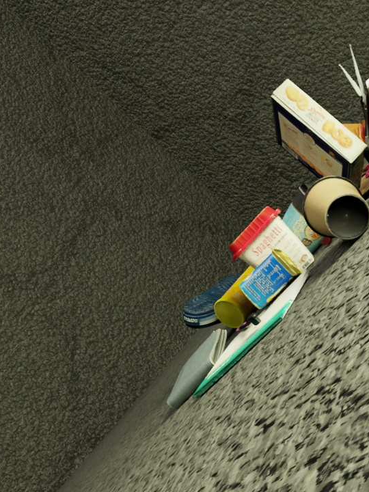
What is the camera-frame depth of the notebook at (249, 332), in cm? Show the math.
Edges: (195, 389), (300, 291)
Actual size across the view ~ 21.6 cm
Apparent size = sqrt((300 - 195)**2 + (389 - 291)**2) = 144 px
Focal length ~ 630 px
Depth = focal length * actual size / apparent size = 630 * 21.6 / 144 = 94.5 cm
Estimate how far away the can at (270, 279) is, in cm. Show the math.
Edges: (247, 298), (290, 258)
Actual size across the view ~ 9.5 cm
Apparent size = sqrt((290 - 247)**2 + (298 - 258)**2) = 59 px
Depth = focal length * actual size / apparent size = 630 * 9.5 / 59 = 101.4 cm
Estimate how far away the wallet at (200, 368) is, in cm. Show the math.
Edges: (225, 329), (168, 405)
Actual size across the view ~ 16.6 cm
Apparent size = sqrt((225 - 168)**2 + (405 - 329)**2) = 95 px
Depth = focal length * actual size / apparent size = 630 * 16.6 / 95 = 110.1 cm
